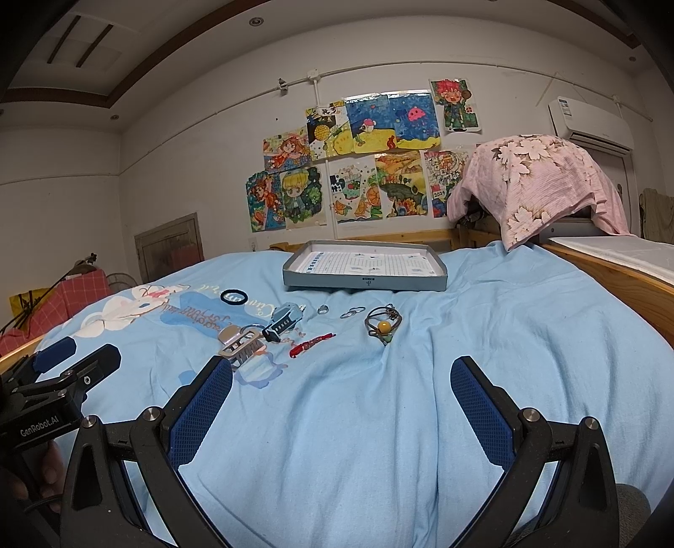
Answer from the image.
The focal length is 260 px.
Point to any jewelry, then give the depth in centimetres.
column 381, row 325, 33.7 cm

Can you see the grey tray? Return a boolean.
true

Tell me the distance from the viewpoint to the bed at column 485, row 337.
26.5 cm

